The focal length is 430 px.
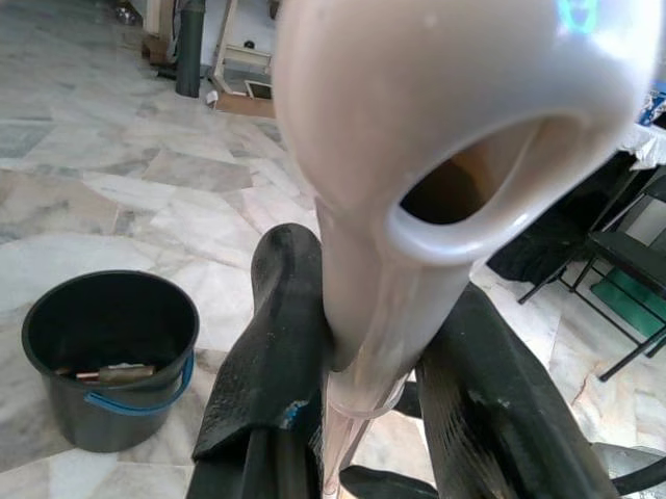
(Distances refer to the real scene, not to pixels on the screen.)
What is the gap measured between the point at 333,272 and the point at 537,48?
4.2cm

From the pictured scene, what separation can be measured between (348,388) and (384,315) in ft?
0.104

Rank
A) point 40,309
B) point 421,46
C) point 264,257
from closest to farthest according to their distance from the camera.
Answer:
point 421,46 → point 264,257 → point 40,309

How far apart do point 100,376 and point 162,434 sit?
0.192m

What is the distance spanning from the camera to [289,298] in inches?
2.75

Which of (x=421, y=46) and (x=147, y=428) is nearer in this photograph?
(x=421, y=46)

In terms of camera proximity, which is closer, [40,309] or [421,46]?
[421,46]

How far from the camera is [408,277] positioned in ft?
0.205

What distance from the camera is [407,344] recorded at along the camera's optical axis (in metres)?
0.071

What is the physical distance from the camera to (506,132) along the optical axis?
6.9 cm

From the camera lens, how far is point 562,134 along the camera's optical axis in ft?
0.221

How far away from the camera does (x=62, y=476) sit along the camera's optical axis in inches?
31.64

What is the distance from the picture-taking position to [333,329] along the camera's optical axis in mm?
73

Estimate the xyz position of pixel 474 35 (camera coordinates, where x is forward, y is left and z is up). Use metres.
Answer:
(0.055, -0.018, 0.027)

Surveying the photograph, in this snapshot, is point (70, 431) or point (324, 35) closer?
point (324, 35)

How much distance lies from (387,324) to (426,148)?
0.028 metres

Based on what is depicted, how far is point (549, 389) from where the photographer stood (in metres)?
0.063

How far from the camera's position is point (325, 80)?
0.200 feet

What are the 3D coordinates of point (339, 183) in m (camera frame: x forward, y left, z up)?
(0.070, -0.001, 0.010)

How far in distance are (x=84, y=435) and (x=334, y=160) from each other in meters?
0.957

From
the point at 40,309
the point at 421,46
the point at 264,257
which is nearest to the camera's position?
the point at 421,46

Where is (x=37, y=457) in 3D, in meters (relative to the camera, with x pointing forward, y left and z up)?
(0.816, 0.578, -0.411)
